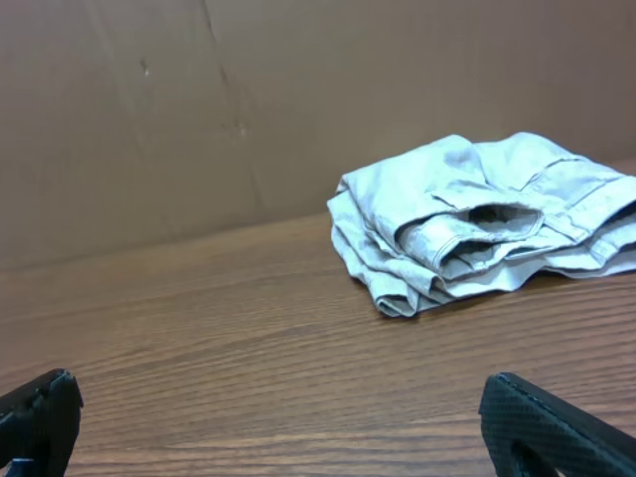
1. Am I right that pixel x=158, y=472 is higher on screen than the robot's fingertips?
no
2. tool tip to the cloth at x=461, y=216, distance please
368 millimeters
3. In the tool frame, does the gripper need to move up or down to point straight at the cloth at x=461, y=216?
down
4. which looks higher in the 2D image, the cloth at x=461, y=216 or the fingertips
the cloth at x=461, y=216
